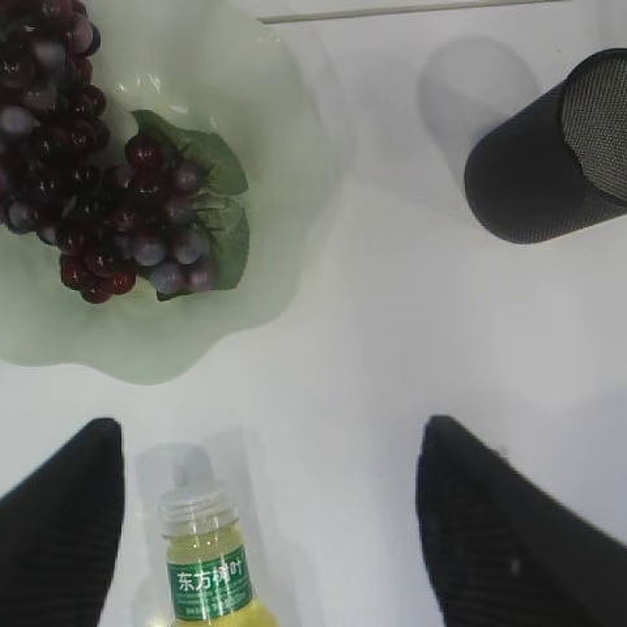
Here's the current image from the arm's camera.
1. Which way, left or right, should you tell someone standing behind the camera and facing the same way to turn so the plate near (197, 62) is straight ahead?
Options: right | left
left
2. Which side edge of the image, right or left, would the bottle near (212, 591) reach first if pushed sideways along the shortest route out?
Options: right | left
left
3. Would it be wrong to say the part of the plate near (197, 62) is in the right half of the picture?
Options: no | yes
yes
